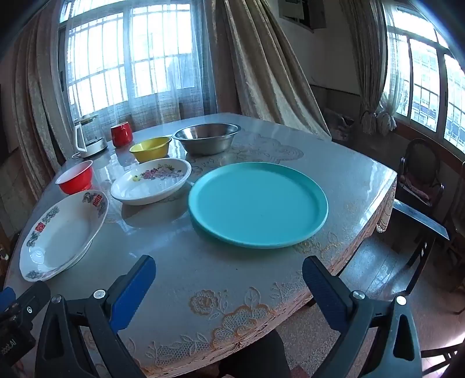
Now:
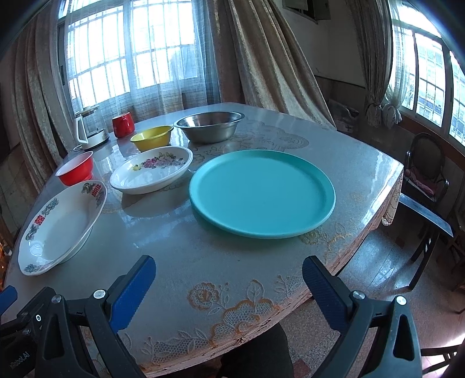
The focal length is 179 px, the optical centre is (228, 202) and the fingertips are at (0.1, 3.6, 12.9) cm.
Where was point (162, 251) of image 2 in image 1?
[162, 259]
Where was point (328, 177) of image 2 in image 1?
[322, 188]
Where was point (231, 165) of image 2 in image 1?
[228, 177]
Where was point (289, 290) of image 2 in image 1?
[284, 296]
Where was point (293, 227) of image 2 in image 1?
[288, 237]
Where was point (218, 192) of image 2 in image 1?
[216, 204]
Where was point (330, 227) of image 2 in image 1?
[322, 236]
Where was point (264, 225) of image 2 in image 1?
[260, 235]
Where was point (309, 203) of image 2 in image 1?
[304, 214]
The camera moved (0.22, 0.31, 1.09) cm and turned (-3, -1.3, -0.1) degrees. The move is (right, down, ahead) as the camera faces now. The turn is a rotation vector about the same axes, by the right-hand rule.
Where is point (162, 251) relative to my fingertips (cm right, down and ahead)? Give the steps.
In image 1: (162, 259)
Lens distortion: small
With the camera's turn undone = (162, 259) rotated by (3, 1.3, 0.1) degrees = (167, 248)
Shift in x = 167 - 162 = 5 px, too small to triangulate
Estimated depth ≈ 17.3 cm
Right of the camera ≈ -6.9 cm
Down from the camera ≈ 5.1 cm
Offset = (right, down, depth) - fingertips = (-6.9, 5.1, 17.3) - (0.1, 3.6, 12.9) = (-7.0, 1.5, 4.4) cm
Between the fingers? no
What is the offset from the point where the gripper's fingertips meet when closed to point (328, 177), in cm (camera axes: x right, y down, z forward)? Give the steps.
In image 1: (322, 188)
Lens distortion: too large to triangulate
Estimated depth ≈ 26.4 cm
Right of the camera ≈ 16.8 cm
Down from the camera ≈ -4.2 cm
Offset = (right, down, depth) - fingertips = (16.8, -4.2, 26.4) - (0.1, 3.6, 12.9) = (16.7, -7.8, 13.5) cm
Between the fingers? no
